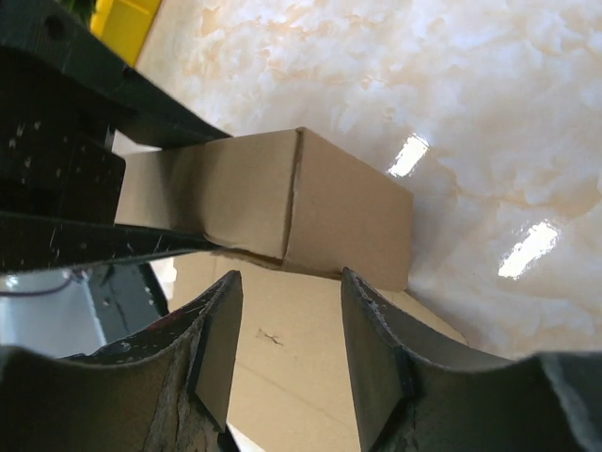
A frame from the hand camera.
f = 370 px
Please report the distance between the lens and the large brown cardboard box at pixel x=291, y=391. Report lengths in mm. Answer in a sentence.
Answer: The image puts the large brown cardboard box at pixel x=291, y=391 at a depth of 256 millimetres.
